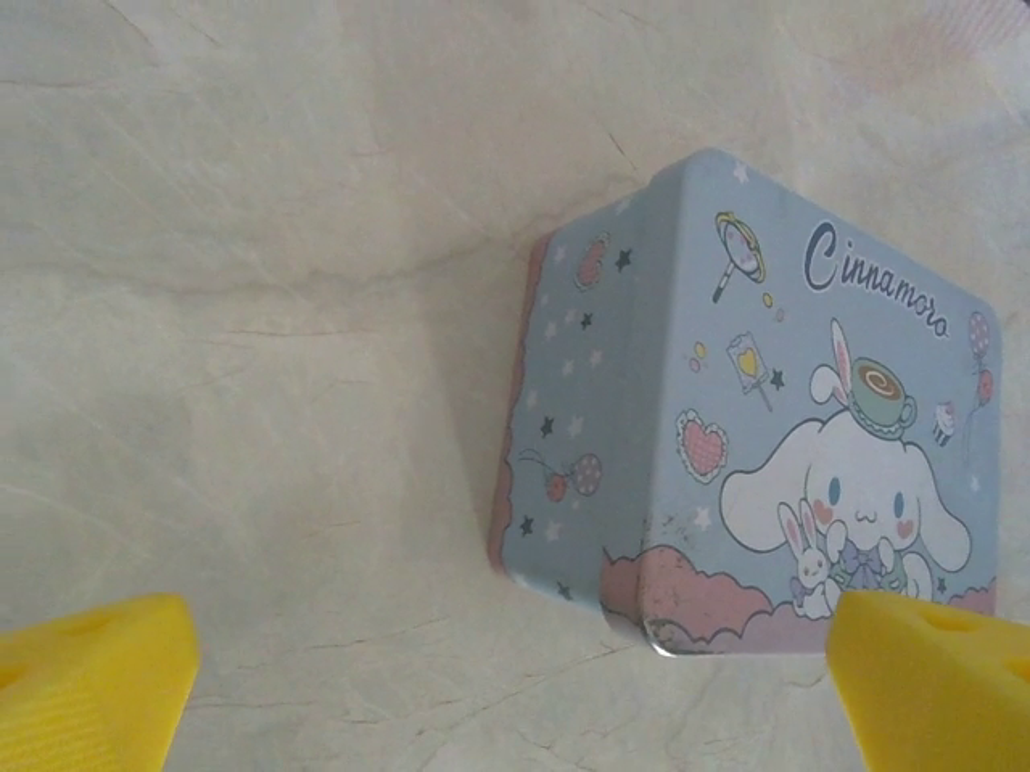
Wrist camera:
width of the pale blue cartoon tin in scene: 5.0 inches
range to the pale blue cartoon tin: 6.5 inches
